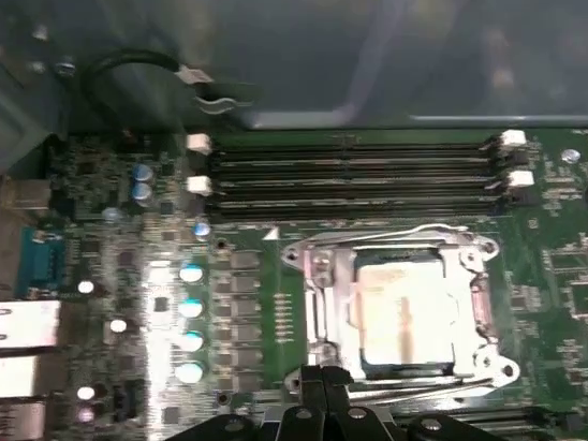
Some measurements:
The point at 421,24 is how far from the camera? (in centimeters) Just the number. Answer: 14.5
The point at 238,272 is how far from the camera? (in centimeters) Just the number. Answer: 19.2
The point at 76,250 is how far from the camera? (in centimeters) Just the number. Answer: 19.1
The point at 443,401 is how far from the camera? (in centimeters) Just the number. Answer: 18.3
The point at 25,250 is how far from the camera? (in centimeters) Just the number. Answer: 17.8
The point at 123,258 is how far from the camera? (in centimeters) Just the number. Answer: 19.1
